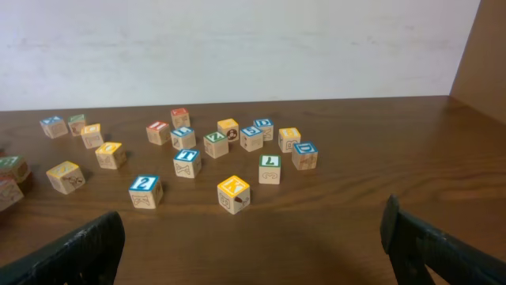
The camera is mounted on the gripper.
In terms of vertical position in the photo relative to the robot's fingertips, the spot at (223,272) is further down.
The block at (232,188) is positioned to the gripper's left.
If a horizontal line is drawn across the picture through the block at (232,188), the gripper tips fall below it.
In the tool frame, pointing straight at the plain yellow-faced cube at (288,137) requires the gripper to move down.
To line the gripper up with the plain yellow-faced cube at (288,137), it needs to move 6.0 centimeters right.
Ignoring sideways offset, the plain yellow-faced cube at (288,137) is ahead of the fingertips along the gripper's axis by 31.3 centimeters.
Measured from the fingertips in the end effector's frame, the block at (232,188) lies 2.3 centimeters left, 11.1 centimeters down and 18.9 centimeters forward.
